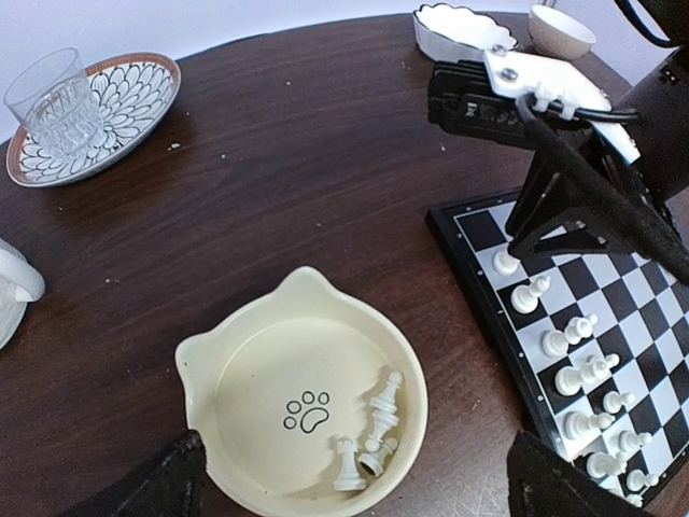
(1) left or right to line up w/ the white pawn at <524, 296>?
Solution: right
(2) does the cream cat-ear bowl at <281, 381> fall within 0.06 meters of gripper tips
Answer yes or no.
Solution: no
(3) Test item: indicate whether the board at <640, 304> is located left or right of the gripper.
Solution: right
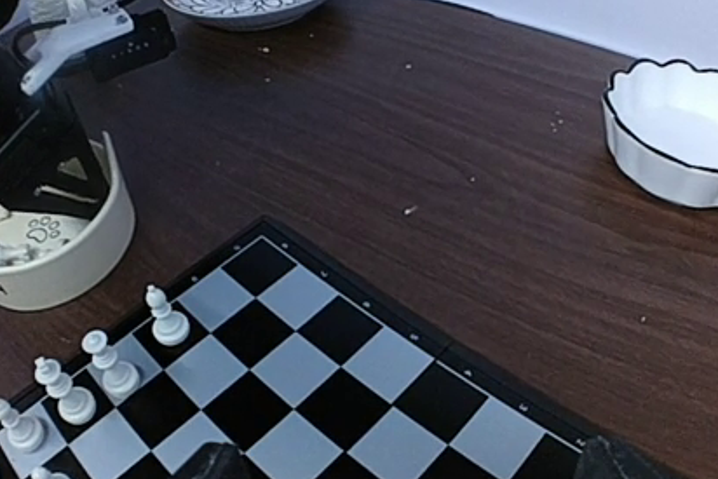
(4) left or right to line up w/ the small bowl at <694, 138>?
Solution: right
